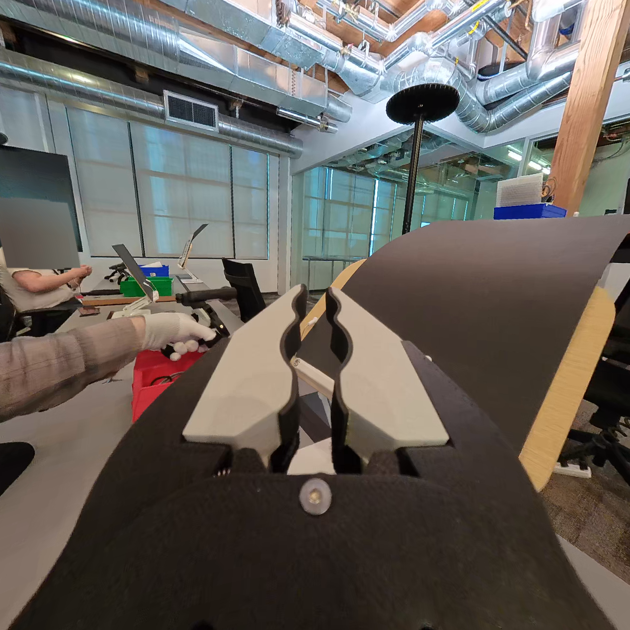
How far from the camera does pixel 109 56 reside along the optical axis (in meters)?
3.088

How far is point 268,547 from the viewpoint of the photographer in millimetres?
43

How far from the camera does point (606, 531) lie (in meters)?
1.076

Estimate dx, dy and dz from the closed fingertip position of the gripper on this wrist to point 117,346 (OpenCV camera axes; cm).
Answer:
(-33.1, 6.8, 29.2)

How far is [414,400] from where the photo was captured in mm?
73

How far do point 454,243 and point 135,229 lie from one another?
5.257 m

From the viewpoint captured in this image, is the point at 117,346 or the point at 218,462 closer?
the point at 218,462

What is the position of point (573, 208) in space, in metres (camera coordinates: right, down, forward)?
(1.846, -0.762, 1.891)

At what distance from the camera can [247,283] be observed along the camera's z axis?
50.81 inches

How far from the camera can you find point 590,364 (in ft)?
0.698

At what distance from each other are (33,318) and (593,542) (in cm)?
312.7

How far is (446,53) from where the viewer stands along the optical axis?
244.8 cm

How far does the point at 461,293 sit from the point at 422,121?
176.0 centimetres

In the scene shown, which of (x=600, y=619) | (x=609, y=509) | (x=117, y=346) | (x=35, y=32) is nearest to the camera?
(x=600, y=619)

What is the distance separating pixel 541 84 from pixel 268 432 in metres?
3.958

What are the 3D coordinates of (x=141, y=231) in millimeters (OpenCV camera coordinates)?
(-2903, -1398, 4425)

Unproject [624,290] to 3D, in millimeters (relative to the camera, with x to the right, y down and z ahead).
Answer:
(1618, -126, 1380)

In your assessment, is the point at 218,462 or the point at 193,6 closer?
the point at 218,462

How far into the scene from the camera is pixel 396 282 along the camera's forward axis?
393 millimetres

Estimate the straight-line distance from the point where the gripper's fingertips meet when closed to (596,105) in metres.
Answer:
2.739

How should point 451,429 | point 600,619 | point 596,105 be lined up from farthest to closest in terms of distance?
point 596,105
point 451,429
point 600,619

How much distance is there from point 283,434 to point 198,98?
17.735 feet

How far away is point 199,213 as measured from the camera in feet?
15.831

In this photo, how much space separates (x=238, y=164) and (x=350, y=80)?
2.792 meters

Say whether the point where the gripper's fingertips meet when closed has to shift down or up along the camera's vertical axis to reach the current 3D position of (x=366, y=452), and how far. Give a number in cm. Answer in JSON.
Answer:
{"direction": "down", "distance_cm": 5.2}

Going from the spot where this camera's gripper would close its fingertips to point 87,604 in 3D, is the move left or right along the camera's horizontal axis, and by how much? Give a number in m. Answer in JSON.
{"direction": "left", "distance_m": 0.033}

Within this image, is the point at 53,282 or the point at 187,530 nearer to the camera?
the point at 187,530
